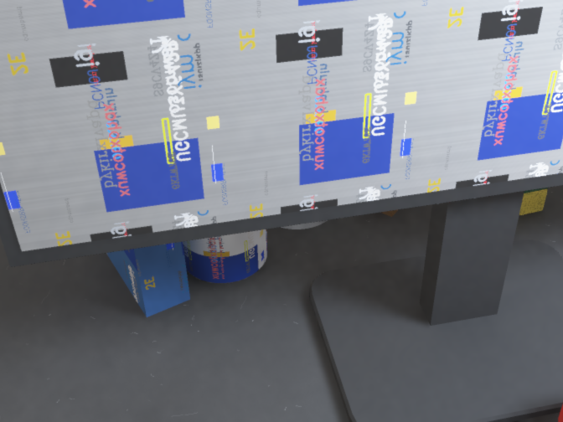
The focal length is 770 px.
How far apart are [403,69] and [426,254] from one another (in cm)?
18.5

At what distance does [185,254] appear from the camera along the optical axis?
25.18 inches

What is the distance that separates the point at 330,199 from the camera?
480mm

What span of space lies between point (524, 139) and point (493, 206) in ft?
0.20

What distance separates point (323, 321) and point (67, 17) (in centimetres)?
31.6

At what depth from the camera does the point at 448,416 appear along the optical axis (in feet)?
1.72

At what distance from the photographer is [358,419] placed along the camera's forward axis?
0.53 metres

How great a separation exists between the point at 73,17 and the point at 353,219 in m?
0.39

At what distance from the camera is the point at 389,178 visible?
1.571ft

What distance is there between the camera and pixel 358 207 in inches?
19.25

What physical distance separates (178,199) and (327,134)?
0.10 meters

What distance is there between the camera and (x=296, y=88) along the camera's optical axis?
1.396 feet

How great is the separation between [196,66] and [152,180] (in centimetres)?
7.6

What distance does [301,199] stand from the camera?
1.558 feet

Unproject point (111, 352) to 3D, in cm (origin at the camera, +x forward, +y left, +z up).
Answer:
(59.0, 12.9, -10.8)

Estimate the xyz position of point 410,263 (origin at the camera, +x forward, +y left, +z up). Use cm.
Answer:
(64.6, -10.8, -4.4)

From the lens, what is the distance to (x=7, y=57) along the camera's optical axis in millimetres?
382

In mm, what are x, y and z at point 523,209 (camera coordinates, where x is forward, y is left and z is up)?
(702, -221, 1)
